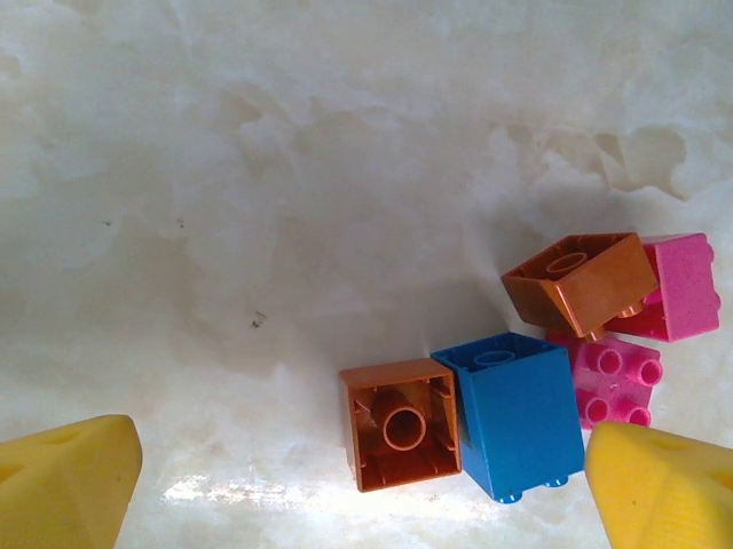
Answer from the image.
Operator: Scanning the image column by column from right to left, which do you reach first, the blue brick seen at (512, 413) or the upturned orange brick seen at (400, 423)?
Robot: the blue brick
Operator: Consider two statements: the blue brick seen at (512, 413) is to the right of the upturned orange brick seen at (400, 423), and the blue brick seen at (512, 413) is to the left of the upturned orange brick seen at (400, 423). Which statement holds, the first claim or the second claim?
Robot: the first claim
